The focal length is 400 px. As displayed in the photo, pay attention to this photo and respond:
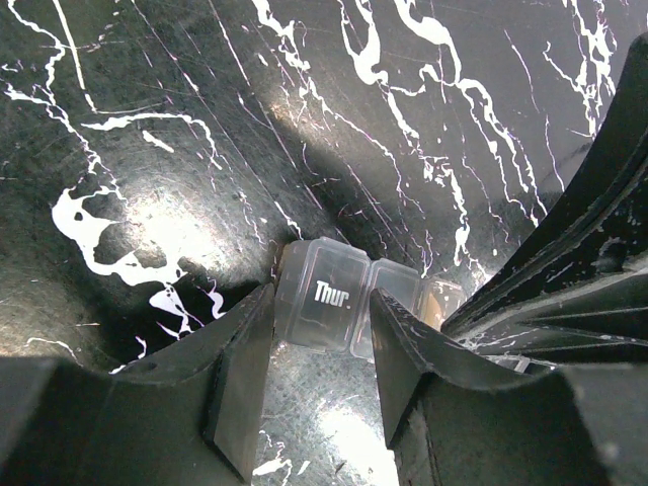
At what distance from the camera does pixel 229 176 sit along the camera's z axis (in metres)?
0.145

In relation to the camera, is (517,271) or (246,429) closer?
(246,429)

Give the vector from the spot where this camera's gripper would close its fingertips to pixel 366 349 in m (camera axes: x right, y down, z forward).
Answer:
(0.017, 0.020, 0.002)

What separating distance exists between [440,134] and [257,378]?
148mm

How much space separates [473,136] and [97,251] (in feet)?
0.610

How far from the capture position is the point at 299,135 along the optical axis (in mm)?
159

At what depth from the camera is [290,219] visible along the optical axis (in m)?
0.158

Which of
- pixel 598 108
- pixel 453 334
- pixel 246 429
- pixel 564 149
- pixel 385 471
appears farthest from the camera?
pixel 598 108

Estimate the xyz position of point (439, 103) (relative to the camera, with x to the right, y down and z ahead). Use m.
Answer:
(0.058, -0.072, 0.198)

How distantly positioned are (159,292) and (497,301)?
115mm

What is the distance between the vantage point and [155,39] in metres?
0.130

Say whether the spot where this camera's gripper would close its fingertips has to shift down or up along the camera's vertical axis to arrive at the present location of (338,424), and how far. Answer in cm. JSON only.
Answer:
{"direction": "down", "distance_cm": 5.9}

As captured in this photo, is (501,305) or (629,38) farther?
(629,38)

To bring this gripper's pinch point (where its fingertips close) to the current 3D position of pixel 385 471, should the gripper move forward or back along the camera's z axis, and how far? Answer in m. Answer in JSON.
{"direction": "forward", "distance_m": 0.039}

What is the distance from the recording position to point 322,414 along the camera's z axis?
169 mm

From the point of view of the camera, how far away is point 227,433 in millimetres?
85

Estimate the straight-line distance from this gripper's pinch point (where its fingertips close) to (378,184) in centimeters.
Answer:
6.2

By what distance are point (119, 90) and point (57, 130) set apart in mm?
23

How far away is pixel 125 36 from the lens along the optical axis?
4.95 inches

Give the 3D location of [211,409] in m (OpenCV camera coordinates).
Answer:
(-0.022, 0.031, 0.074)

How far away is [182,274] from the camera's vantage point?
13.8cm

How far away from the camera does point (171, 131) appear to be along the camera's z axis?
0.134m

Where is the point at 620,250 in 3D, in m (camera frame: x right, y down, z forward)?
(0.077, 0.001, 0.102)

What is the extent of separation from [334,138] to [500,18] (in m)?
0.137

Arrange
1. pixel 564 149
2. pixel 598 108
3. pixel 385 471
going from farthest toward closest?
1. pixel 598 108
2. pixel 564 149
3. pixel 385 471

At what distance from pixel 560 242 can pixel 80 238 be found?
0.147 meters

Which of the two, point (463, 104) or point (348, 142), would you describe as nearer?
point (348, 142)
